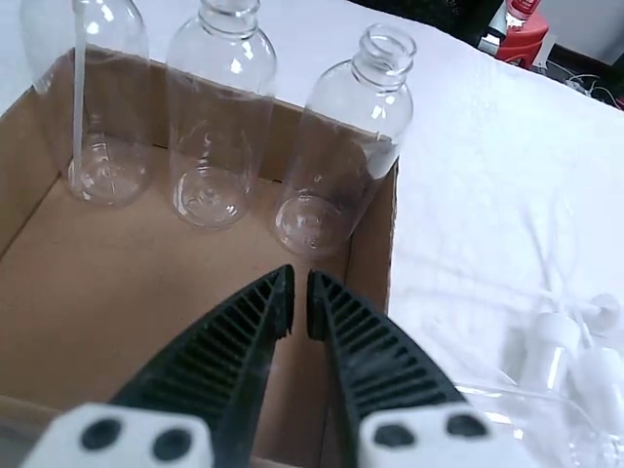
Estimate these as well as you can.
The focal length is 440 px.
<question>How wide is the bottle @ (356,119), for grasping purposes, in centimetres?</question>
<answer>roughly 4.3 cm</answer>
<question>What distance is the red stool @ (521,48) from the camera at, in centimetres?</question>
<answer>roughly 141.2 cm</answer>
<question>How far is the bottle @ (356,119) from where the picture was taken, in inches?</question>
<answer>roughly 6.4 in</answer>
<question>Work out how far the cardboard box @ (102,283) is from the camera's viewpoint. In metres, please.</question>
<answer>roughly 0.199 m</answer>
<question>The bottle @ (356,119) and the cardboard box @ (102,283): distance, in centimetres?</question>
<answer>roughly 13.4 cm</answer>
